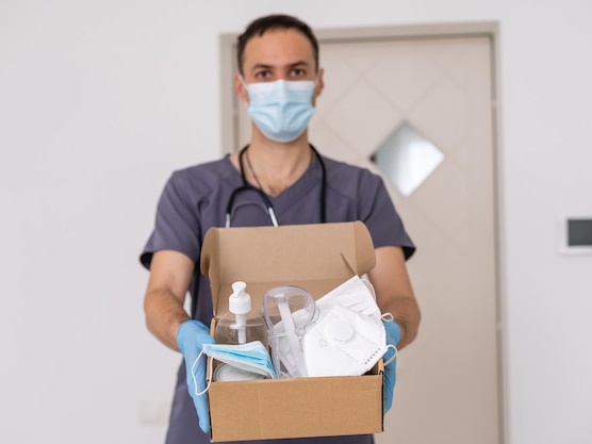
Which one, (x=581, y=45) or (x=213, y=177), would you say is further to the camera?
(x=581, y=45)

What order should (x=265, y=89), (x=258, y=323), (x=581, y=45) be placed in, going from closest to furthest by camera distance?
(x=258, y=323), (x=265, y=89), (x=581, y=45)

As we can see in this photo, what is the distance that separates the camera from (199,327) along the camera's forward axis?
3.35 feet

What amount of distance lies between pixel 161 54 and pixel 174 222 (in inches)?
42.0

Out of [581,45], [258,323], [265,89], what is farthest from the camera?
[581,45]

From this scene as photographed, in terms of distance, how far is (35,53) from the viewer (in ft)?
7.36

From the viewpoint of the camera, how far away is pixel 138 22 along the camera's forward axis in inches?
87.8

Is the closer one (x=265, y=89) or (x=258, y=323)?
(x=258, y=323)

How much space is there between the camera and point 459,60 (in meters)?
2.32

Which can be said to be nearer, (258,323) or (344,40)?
(258,323)

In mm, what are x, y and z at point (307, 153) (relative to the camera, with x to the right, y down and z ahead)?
(24, -148, 1476)

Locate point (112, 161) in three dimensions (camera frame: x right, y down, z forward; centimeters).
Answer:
(-60, -20, 223)

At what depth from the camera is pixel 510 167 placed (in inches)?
86.7

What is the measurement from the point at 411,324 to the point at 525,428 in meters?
1.24

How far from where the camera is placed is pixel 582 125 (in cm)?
219

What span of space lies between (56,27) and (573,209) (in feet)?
5.86

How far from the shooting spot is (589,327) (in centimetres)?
221

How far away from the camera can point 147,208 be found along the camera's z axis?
2.23 m

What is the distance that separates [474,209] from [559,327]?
47 centimetres

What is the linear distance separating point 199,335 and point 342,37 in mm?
1597

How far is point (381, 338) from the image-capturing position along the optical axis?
35.6 inches

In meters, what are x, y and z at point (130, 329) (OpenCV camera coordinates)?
(-0.54, 0.35, 2.23)

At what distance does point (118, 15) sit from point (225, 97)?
434 mm
